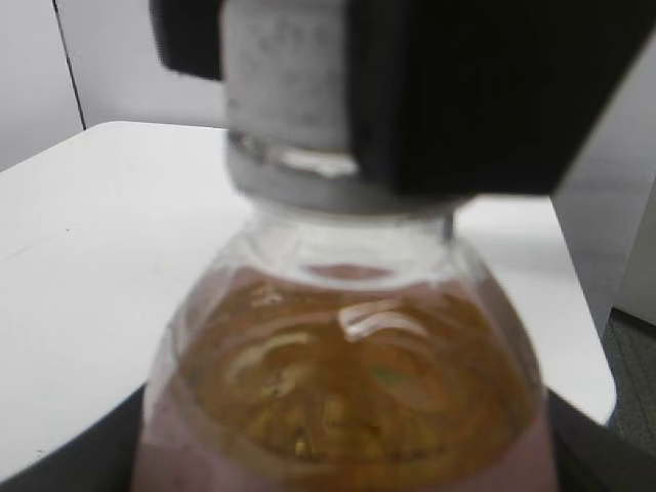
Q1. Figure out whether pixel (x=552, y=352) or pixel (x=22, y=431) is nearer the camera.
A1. pixel (x=22, y=431)

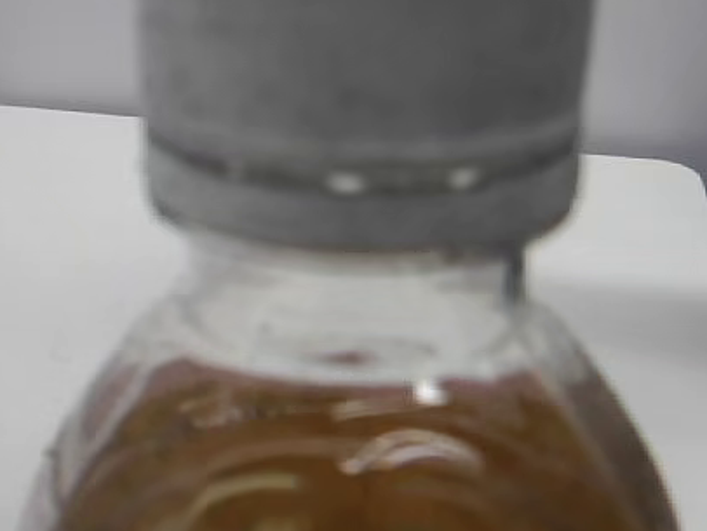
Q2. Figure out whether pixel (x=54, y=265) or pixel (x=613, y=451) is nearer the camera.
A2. pixel (x=613, y=451)

